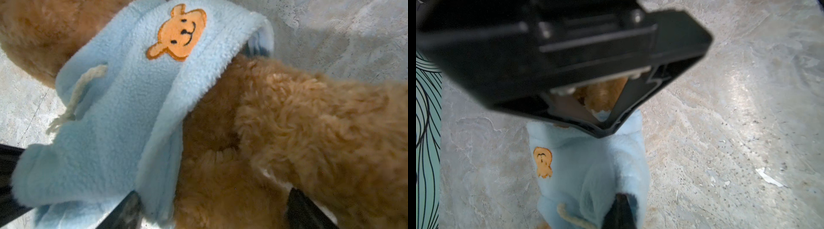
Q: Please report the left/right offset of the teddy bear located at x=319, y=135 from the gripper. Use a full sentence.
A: To be in line with the teddy bear located at x=319, y=135, the fingertips should slide 4.5 centimeters to the right.
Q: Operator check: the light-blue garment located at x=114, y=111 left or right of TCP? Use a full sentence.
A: With the gripper as reference, the light-blue garment located at x=114, y=111 sits to the left.
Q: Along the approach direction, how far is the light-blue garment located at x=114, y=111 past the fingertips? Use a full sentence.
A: The approach depth from the fingertips to the light-blue garment located at x=114, y=111 is about 2.4 centimeters.
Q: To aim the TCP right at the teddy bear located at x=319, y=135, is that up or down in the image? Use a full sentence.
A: To aim directly at the teddy bear located at x=319, y=135, the end effector must shift, in its own camera frame, up.
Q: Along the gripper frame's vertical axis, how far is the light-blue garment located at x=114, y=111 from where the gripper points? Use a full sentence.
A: In the end effector frame, the vertical misalignment between the approach axis and the light-blue garment located at x=114, y=111 is 3.3 centimeters up.
